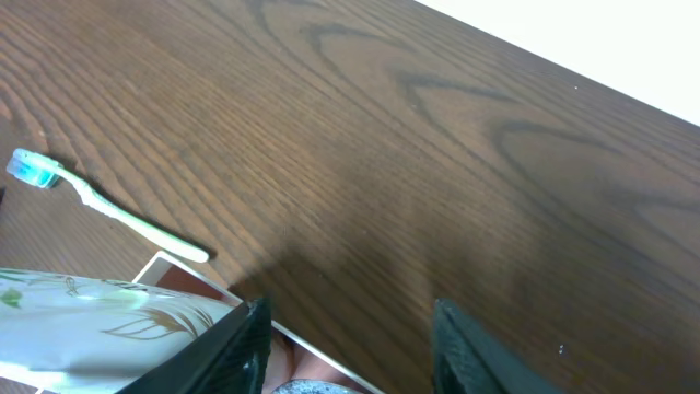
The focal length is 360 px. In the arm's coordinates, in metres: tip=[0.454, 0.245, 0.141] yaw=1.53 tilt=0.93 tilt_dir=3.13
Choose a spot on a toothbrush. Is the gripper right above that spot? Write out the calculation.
Toothbrush: pixel (37, 170)
Where the gripper would land: (357, 362)
Gap right in the picture ≈ -0.256 m
Gap up in the picture ≈ 0.136 m
Picture right, in the arm's axes = (cos(yaw), sin(yaw)) = (cos(1.53), sin(1.53)) = (0.041, 0.999)
Picture up, in the arm's axes = (-sin(yaw), cos(yaw)) = (-0.999, 0.041)
Move = gap right × picture right + gap up × picture up = -0.256 × (0.041, 0.999) + 0.136 × (-0.999, 0.041) = (-0.146, -0.250) m
New position = tip + move = (0.454, 0.245) + (-0.146, -0.250) = (0.308, -0.005) m
Distance to move = √((-0.146)² + (-0.250)²) = 0.290 m
Lined up (within 0.02 m)? 0.290 ≥ 0.02, so no
